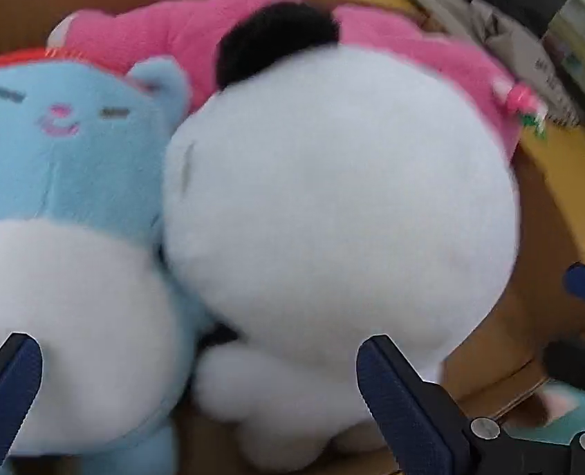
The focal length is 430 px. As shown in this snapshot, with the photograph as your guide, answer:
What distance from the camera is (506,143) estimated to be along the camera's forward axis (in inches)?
11.13

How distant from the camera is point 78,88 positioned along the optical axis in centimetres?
13.0

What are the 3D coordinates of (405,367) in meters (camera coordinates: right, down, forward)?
(0.030, 0.032, 0.104)

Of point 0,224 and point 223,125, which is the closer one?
point 0,224

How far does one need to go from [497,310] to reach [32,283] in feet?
1.07

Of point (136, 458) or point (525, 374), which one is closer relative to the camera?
point (136, 458)

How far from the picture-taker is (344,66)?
135 millimetres

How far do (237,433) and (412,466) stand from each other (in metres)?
0.14

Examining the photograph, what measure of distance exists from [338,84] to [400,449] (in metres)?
0.11

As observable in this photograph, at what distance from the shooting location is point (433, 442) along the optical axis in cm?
8.0

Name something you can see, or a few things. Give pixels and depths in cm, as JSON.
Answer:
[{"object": "white panda plush", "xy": [337, 212], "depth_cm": 12.7}, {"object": "blue cat plush", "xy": [46, 191], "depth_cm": 11.6}]

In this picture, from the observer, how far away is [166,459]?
0.481 ft

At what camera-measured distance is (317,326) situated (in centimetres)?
13.6

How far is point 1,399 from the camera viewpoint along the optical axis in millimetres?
76

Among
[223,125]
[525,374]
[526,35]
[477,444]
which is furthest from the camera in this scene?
[526,35]

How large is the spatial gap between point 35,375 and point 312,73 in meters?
0.12

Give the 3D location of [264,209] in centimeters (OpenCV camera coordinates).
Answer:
(-0.8, -0.8, 12.9)

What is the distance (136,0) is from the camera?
10.78 inches
